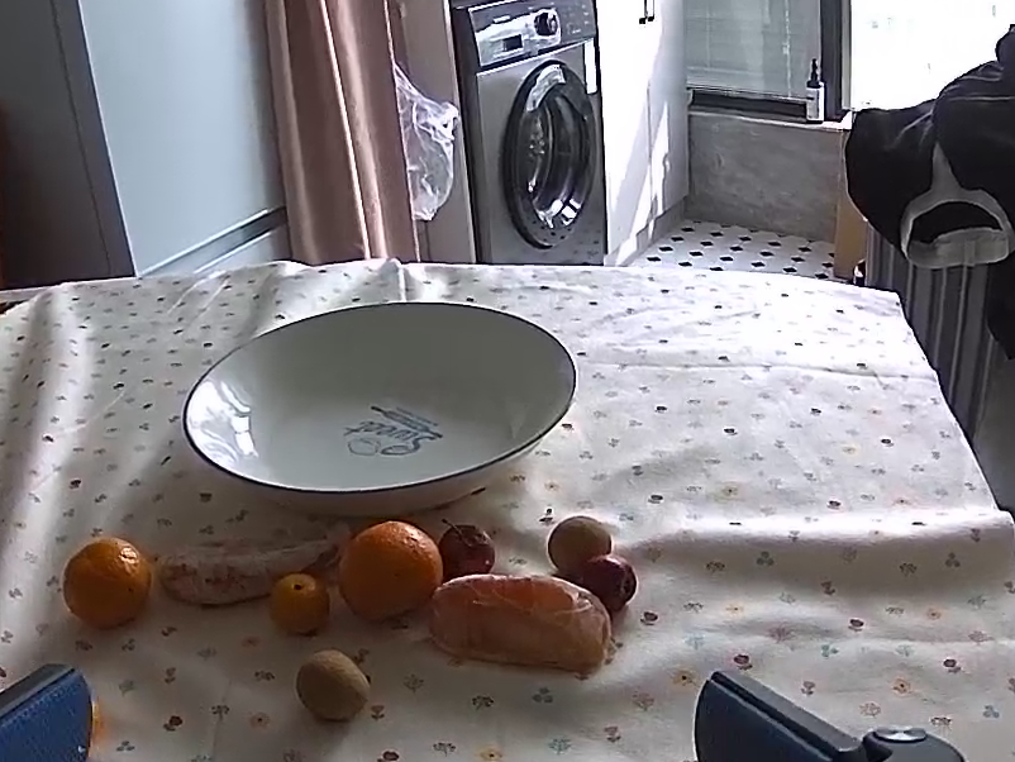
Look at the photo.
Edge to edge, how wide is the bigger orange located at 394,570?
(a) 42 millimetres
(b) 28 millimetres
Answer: a
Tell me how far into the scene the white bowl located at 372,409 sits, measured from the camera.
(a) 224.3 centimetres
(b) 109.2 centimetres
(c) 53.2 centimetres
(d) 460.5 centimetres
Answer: c
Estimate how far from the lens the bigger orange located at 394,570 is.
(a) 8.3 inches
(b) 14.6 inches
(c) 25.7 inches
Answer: b
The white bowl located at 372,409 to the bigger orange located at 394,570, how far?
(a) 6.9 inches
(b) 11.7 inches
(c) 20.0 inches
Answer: a
